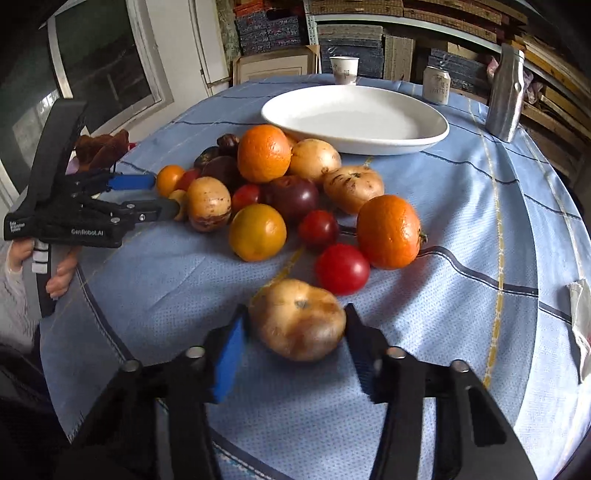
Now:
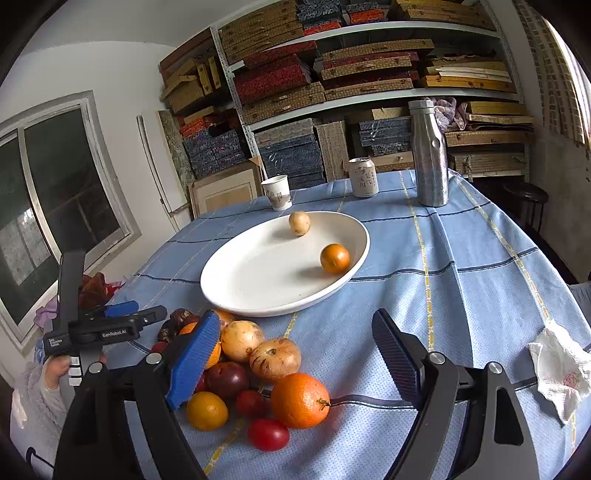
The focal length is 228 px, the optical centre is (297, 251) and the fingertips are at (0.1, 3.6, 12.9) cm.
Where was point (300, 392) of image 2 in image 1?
[402, 213]
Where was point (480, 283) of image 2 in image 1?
[536, 211]
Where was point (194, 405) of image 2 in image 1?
[244, 222]
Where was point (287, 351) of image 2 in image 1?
[375, 177]
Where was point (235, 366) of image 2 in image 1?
[307, 180]
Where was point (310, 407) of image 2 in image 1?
[409, 234]
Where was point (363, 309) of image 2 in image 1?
[438, 178]
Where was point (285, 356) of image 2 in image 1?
[373, 181]
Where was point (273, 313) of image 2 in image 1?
[348, 147]
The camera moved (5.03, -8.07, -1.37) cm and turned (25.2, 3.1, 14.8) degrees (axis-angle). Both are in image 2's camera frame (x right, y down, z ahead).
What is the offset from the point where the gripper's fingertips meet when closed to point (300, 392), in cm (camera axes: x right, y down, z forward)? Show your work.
Match in image 1: (402, 213)
Lens distortion: too large to triangulate
Depth ≈ 13.7 cm
Right of the camera ≈ 0.2 cm
Down from the camera ≈ 9.8 cm
From the fingertips = (right, down, depth) - fingertips = (0.2, 9.8, 13.7) - (0.1, 3.6, 12.9) = (0.1, 6.2, 0.8) cm
Would closing now pinch that exact spot? no
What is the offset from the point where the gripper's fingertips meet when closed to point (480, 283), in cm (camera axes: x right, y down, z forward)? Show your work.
Match in image 1: (536, 211)
Lens distortion: too large to triangulate
Depth ≈ 19.9 cm
Right of the camera ≈ 21.3 cm
Down from the camera ≈ 3.7 cm
From the fingertips = (right, down, depth) - fingertips = (21.3, 3.7, 19.9) - (0.1, 3.6, 12.9) = (21.2, 0.1, 7.0) cm
Would closing now pinch that exact spot? no
